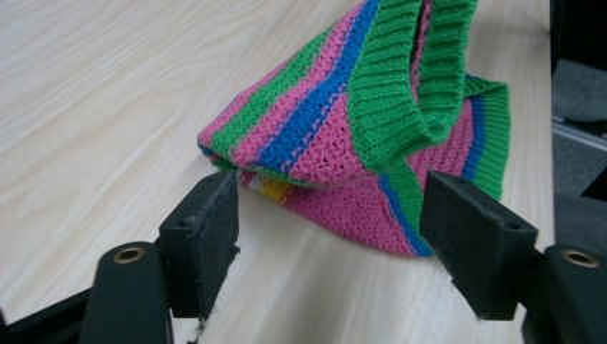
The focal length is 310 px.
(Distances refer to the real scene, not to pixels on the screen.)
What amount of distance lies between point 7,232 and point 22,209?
12 mm

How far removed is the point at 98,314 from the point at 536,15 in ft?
1.341

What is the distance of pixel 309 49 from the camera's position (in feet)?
0.471

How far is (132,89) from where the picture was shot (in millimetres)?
208

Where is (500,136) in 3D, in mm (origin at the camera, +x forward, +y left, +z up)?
(197, -126, 23)

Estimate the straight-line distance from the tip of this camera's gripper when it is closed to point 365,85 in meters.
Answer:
0.043

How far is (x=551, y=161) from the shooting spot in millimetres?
198

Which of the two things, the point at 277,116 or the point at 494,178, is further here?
the point at 494,178

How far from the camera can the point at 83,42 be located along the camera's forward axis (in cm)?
23.3

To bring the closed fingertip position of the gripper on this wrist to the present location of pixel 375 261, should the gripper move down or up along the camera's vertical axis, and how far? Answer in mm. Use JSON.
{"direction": "down", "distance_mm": 36}

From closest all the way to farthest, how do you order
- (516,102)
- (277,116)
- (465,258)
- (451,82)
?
(465,258) → (451,82) → (277,116) → (516,102)

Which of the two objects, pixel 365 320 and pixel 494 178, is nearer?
pixel 365 320

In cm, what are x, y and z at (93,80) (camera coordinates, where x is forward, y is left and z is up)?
(21.0, 14.3, 6.2)

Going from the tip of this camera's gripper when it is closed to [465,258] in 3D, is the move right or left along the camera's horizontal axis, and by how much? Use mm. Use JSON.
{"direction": "right", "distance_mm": 32}

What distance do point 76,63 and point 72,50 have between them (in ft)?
0.056

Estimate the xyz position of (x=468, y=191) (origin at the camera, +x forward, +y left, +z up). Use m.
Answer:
(0.082, -0.044, -0.005)

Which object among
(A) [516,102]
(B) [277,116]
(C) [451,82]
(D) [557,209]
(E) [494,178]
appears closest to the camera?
(C) [451,82]

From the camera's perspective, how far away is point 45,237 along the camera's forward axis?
0.483ft

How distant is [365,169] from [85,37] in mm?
250

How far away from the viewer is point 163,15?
261 mm

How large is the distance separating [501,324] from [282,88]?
0.144 metres

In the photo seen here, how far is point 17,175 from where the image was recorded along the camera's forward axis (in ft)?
0.541

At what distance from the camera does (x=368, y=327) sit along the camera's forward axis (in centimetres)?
13.5

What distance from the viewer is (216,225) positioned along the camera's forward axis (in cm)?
8.2

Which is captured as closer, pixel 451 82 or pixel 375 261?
pixel 451 82

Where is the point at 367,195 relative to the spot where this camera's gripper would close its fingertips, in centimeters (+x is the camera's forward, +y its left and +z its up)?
(5.1, -2.4, -0.5)
